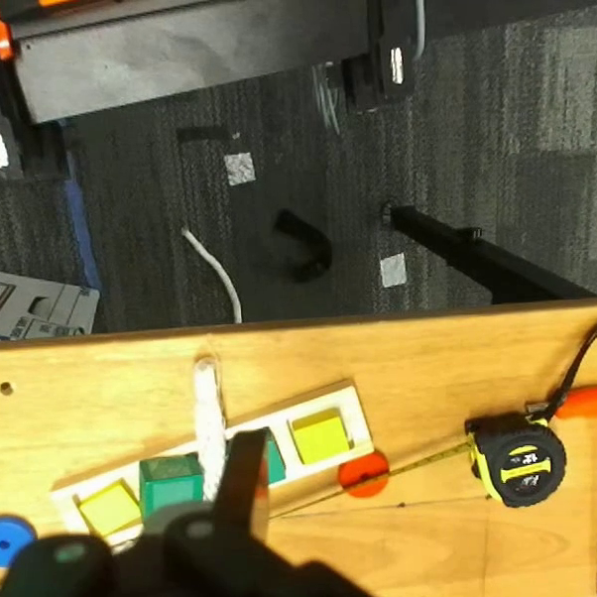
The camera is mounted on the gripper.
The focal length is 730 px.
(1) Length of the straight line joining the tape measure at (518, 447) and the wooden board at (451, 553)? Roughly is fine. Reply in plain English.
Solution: Roughly 118 millimetres.
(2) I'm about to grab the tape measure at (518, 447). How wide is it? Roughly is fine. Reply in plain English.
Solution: Somewhere near 65 millimetres.
